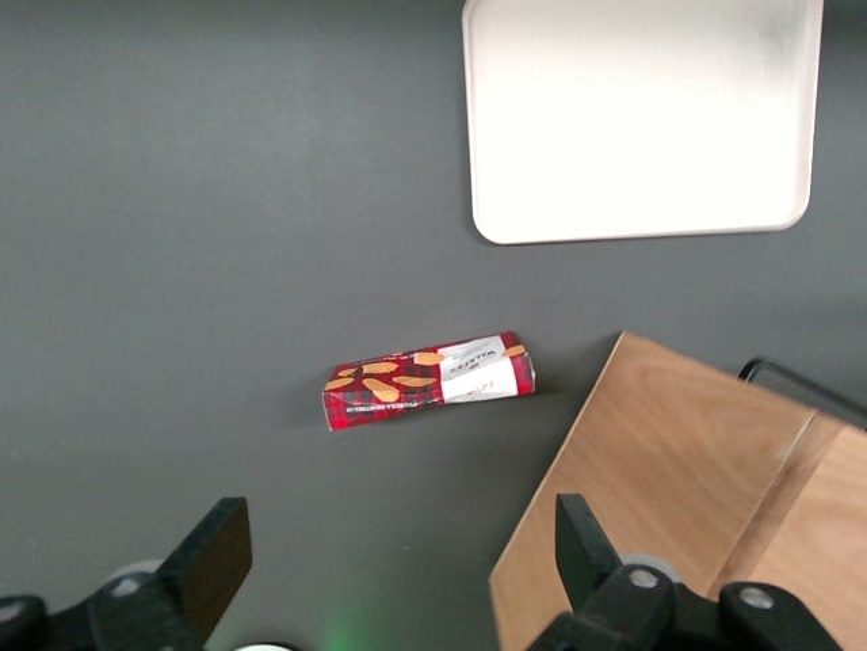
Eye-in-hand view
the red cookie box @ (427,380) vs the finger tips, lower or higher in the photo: Higher.
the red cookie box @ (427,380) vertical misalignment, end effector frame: Down: 60 millimeters.
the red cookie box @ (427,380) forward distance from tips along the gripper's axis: 376 millimeters.
